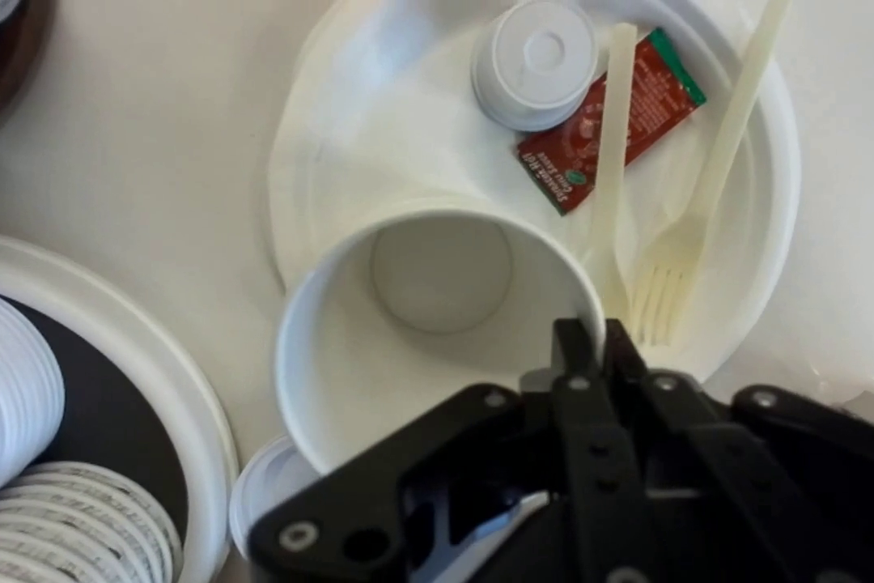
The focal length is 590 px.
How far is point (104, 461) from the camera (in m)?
0.265
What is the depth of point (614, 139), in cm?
25.2
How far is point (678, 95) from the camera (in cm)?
25.0
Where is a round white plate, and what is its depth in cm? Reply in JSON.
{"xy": [388, 136], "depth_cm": 25.0}
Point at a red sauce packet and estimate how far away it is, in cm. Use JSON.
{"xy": [557, 152], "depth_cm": 25.4}
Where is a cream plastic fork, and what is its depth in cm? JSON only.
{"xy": [669, 260], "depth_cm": 26.7}
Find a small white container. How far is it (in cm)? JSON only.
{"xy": [532, 67], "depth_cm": 23.2}
